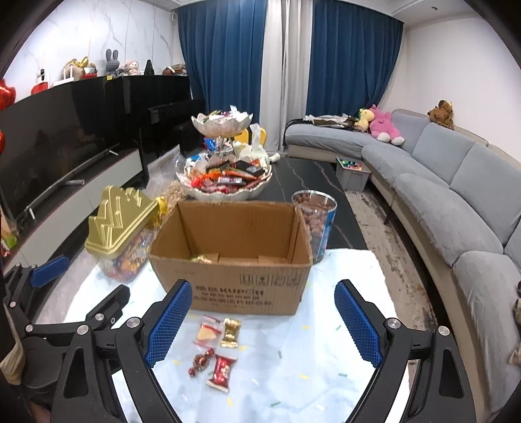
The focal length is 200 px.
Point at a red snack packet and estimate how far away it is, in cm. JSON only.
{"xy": [219, 381], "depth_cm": 22.6}
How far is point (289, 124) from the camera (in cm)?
202.9
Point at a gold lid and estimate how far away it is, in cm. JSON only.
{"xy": [125, 210], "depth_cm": 36.7}
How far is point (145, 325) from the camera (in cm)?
7.5
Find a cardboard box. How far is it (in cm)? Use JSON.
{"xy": [256, 244], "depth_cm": 42.2}
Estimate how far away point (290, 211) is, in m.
0.369
